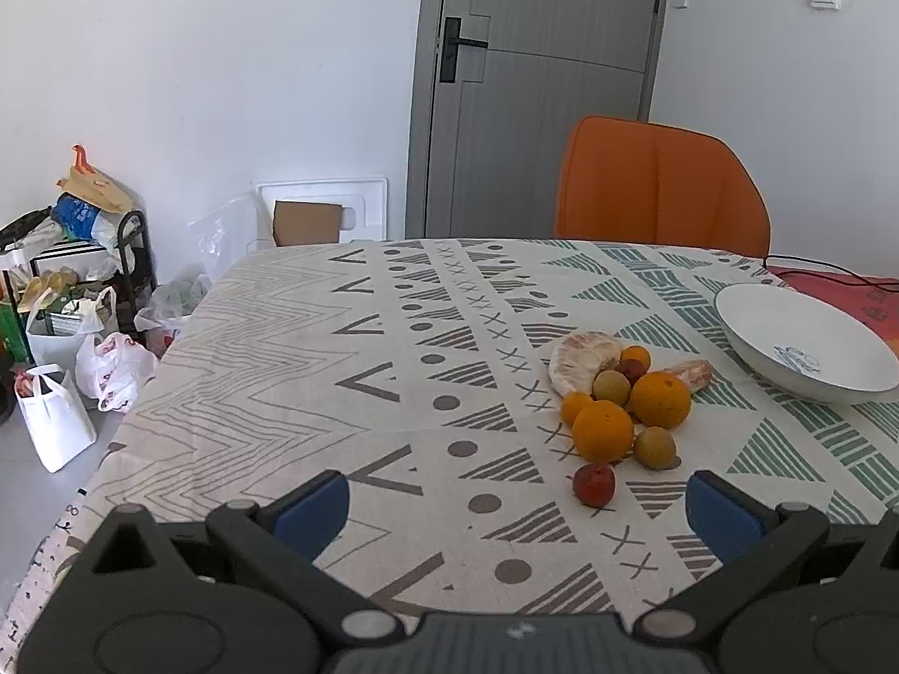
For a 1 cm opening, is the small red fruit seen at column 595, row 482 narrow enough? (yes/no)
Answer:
No.
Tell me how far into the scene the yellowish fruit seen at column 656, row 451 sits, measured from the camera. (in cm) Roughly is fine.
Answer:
That's 31 cm.
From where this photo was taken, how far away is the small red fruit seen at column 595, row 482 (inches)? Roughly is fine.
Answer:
It's 11 in away.
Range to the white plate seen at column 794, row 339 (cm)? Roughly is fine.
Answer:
I'd estimate 49 cm.
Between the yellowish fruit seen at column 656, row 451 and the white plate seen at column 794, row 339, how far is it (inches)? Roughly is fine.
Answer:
About 11 in.
